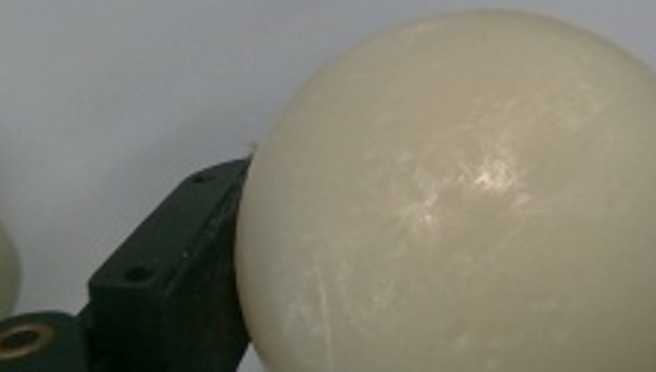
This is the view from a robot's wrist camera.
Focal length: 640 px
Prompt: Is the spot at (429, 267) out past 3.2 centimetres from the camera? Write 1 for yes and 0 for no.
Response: 1

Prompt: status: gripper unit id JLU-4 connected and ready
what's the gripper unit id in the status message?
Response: the gripper unit id is JLU-4.

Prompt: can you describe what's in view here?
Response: a big, smooth, rounded cream-coloured object with shiny streaks fills the right side. a dark blocky part with small holes sits against it, and there's a brassy ring at the lower left. the background is plain grey, with a bit of something pale and rounded at the left edge.

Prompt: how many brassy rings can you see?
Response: just one

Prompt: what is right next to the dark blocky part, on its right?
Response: a large rounded cream-coloured object is right beside it.

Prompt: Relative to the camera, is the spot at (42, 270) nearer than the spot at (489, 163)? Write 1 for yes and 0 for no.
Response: 0

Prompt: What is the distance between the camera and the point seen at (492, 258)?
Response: 7 centimetres

